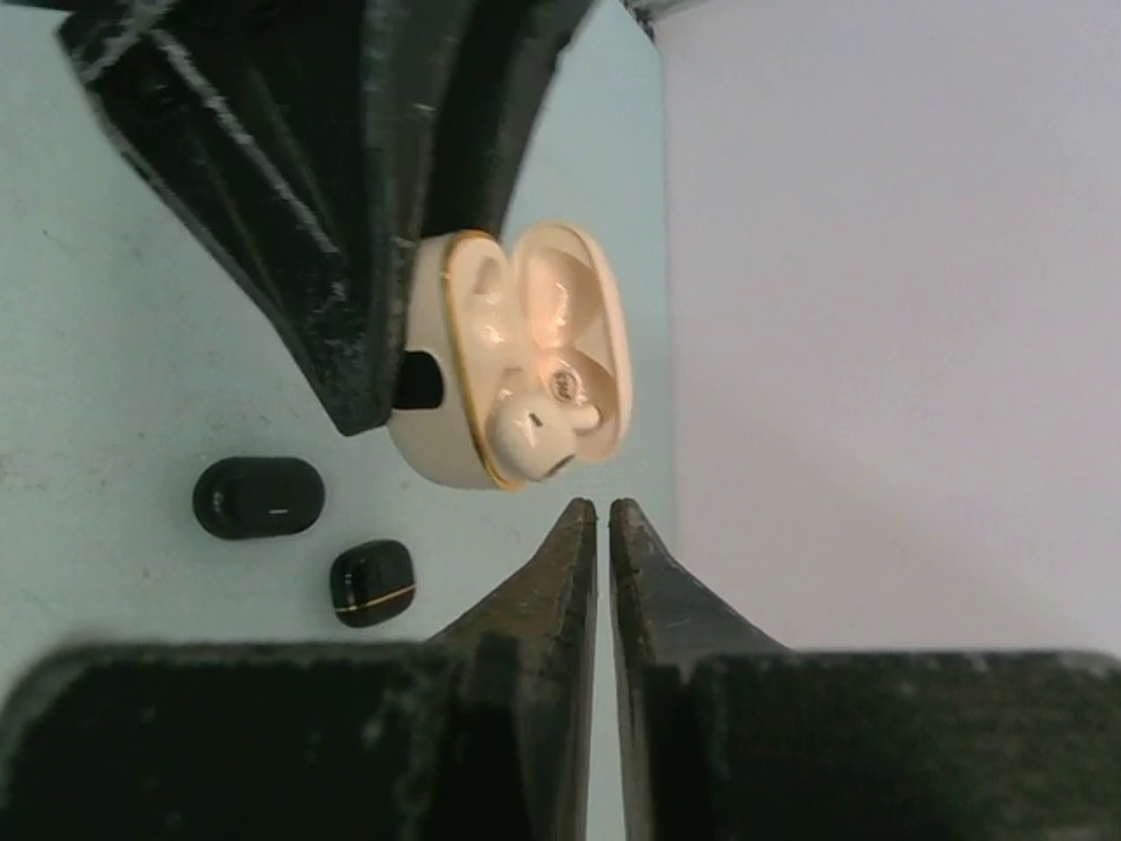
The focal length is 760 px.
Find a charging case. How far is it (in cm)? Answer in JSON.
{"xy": [517, 332], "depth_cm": 15.7}
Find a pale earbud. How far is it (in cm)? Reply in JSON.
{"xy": [533, 437], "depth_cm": 15.1}
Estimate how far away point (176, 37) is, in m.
0.123
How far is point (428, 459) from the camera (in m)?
0.157
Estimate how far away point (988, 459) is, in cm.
64.5
